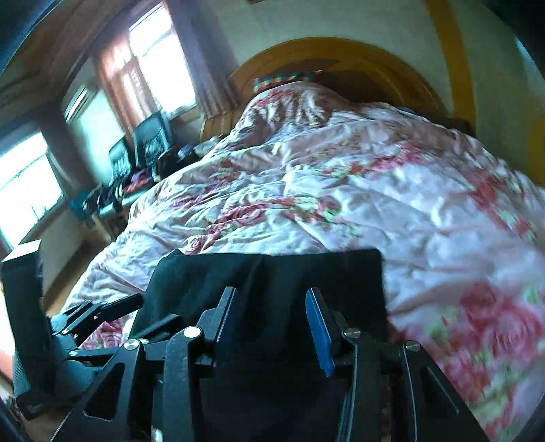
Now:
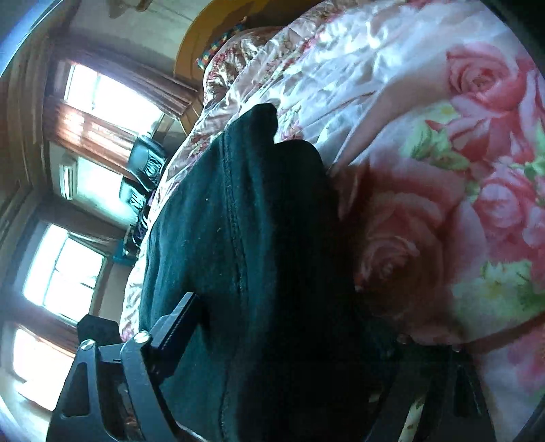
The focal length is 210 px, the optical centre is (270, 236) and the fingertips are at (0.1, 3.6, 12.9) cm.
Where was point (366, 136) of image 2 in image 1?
[407, 306]
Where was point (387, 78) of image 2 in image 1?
[434, 267]
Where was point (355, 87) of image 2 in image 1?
[411, 255]
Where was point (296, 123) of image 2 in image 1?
[354, 246]
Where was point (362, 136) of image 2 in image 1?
[406, 306]
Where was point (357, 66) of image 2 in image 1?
[417, 235]
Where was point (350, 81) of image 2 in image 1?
[408, 245]
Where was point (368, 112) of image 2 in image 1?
[416, 293]
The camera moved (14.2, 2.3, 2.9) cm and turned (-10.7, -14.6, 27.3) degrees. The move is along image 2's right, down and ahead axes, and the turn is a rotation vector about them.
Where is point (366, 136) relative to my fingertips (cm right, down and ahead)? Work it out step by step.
Same point in image 1: (407, 306)
Lens distortion: too large to triangulate
Depth ≈ 11.2 cm
Right of the camera ≈ 6.1 cm
Down from the camera ≈ -6.4 cm
From the fingertips = (right, down, depth) − fingertips = (6.1, -6.4, 11.2) − (0.1, 3.6, 12.9) = (6.0, -10.0, -1.7) cm
Would closing now pinch that exact spot? no
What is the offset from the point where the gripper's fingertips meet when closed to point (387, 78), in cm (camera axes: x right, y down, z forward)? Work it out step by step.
Same point in image 1: (434, 267)
Lens distortion: too large to triangulate
Depth ≈ 11.5 cm
Right of the camera ≈ 9.7 cm
Down from the camera ≈ -13.1 cm
From the fingertips = (right, down, depth) − fingertips = (9.7, -13.1, 11.5) − (0.1, 3.6, 12.9) = (9.6, -16.7, -1.4) cm
Would closing now pinch that exact spot? no
